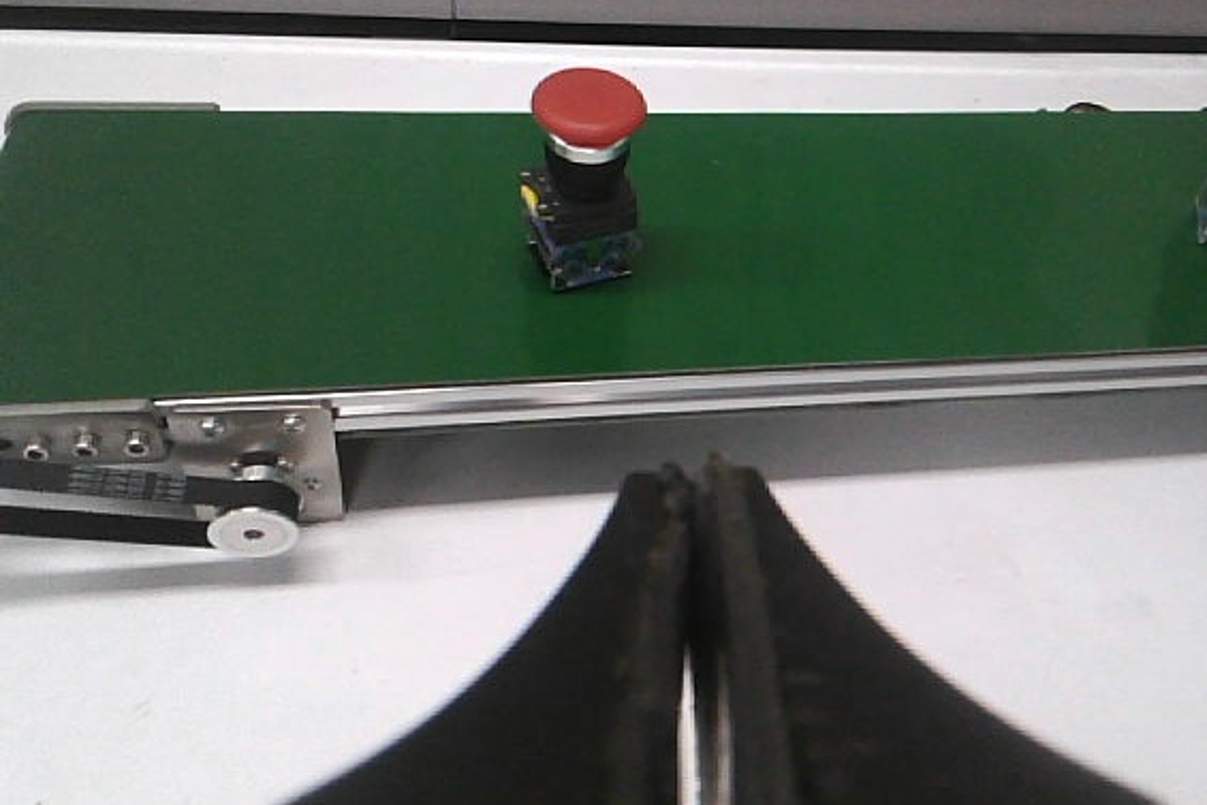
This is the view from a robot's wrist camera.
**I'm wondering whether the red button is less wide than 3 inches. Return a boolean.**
true

